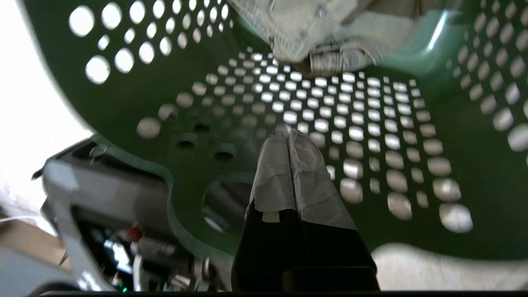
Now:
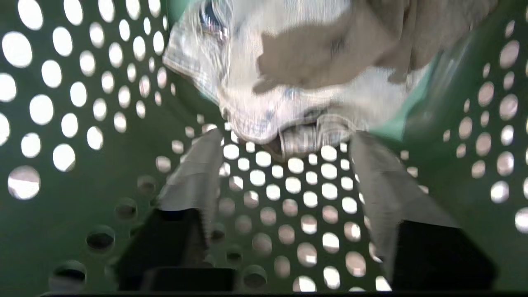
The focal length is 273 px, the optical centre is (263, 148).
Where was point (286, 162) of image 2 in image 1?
[314, 79]
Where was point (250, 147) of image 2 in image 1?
[286, 68]
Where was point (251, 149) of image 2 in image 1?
[287, 70]
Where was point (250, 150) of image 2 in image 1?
[286, 70]
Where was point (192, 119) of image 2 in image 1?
[246, 50]
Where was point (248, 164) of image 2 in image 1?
[284, 78]
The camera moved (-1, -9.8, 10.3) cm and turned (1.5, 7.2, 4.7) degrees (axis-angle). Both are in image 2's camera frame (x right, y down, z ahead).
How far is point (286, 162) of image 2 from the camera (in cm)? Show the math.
Match in image 1: (314, 79)
Lens distortion: small
Without the rotation = (314, 79) rotated by (-1.5, -7.2, -4.7) degrees = (274, 85)
Parallax in y = 85 - 162 = -77 px
Pixels from centre = 85 - 148 = -63 px
Depth = (focal length * move down - pixels from centre * move ahead) / parallax = (273 * (-9.8) - (-63) * 10.3) / (-77) = (-2675.4 - (-648.9)) / (-77) = -2026.5 / (-77) = 26.3 cm
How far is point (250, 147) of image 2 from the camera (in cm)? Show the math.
Match in image 1: (286, 68)
Lens distortion: small
Without the rotation = (286, 68) rotated by (-1.5, -7.2, -4.7) degrees = (245, 76)
Parallax in y = 76 - 147 = -71 px
Pixels from centre = 76 - 148 = -72 px
Depth = (focal length * move down - pixels from centre * move ahead) / parallax = (273 * (-9.8) - (-72) * 10.3) / (-71) = (-2675.4 - (-741.6)) / (-71) = -1933.8 / (-71) = 27.2 cm
